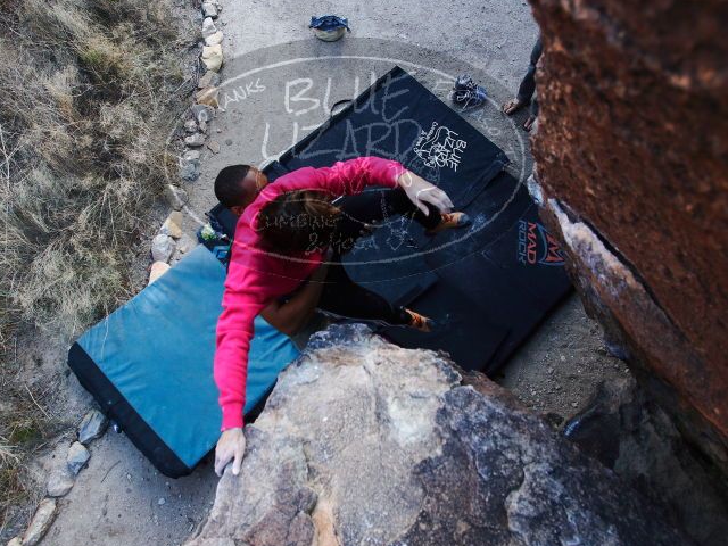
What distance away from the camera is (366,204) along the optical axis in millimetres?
2657

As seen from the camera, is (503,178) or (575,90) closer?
(575,90)

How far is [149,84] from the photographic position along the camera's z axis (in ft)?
12.6

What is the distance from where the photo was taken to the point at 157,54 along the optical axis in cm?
398

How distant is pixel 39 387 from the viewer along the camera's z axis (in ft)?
10.1

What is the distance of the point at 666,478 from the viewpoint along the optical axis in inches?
80.4

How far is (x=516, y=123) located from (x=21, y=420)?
11.2ft

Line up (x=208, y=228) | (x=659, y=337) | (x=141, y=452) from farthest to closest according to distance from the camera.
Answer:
(x=208, y=228)
(x=141, y=452)
(x=659, y=337)

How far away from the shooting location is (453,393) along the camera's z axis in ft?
5.92

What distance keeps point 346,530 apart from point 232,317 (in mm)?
906

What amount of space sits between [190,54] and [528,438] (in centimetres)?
361

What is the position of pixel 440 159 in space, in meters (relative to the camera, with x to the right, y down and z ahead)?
(0.47, -0.70, 3.43)

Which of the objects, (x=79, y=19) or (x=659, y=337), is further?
(x=79, y=19)

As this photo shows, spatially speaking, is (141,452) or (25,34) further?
(25,34)

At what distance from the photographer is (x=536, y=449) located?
5.50 ft

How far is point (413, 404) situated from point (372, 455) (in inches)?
8.2

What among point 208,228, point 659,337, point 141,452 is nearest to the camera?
point 659,337

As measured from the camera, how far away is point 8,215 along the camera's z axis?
323 centimetres

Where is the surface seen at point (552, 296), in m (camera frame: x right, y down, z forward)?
(1.02, 0.13, 3.04)

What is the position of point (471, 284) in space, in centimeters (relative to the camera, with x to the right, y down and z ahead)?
(60, 7, 313)

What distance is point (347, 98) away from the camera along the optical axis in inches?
146

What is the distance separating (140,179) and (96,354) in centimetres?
118

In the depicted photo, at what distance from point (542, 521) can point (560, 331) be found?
1.62m
